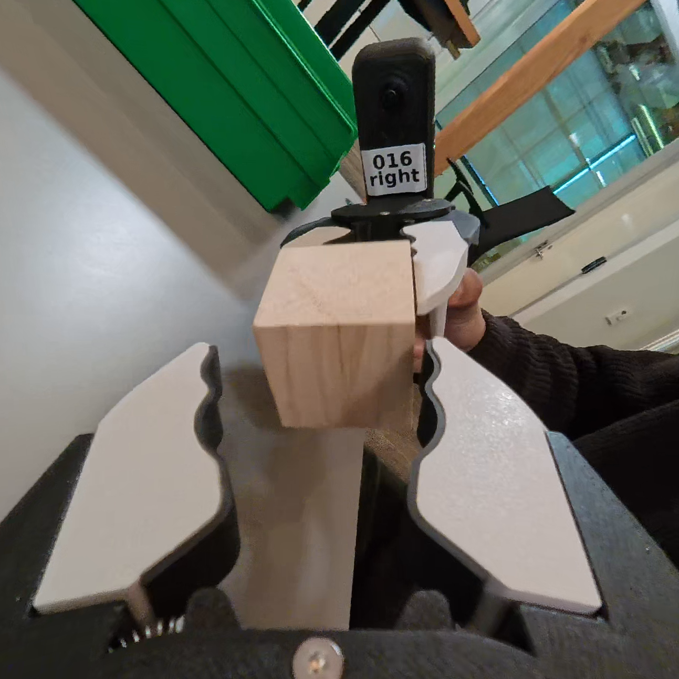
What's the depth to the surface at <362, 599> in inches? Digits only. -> 10.1
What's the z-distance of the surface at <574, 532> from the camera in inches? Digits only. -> 2.7
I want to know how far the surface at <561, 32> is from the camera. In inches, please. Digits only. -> 95.8
